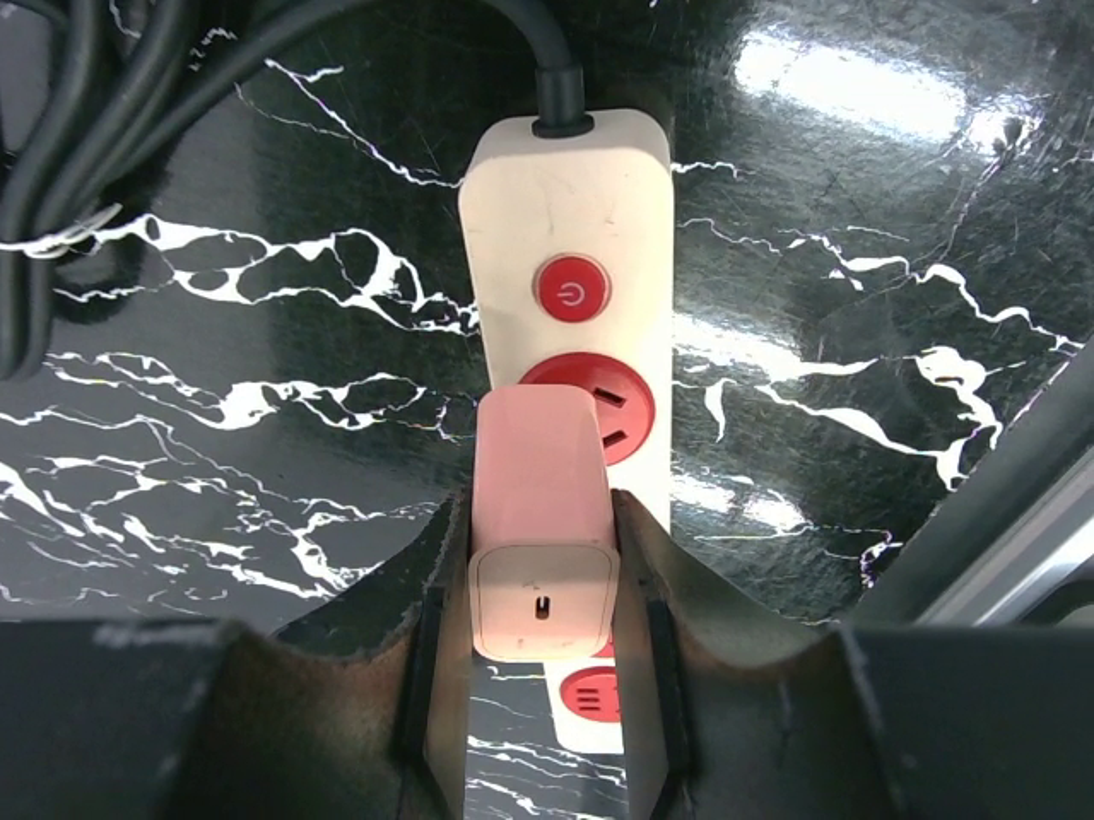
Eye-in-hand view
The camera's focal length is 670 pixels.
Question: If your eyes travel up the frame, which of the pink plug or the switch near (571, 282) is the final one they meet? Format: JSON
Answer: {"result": "the switch"}

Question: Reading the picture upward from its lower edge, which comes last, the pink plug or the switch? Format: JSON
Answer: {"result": "the switch"}

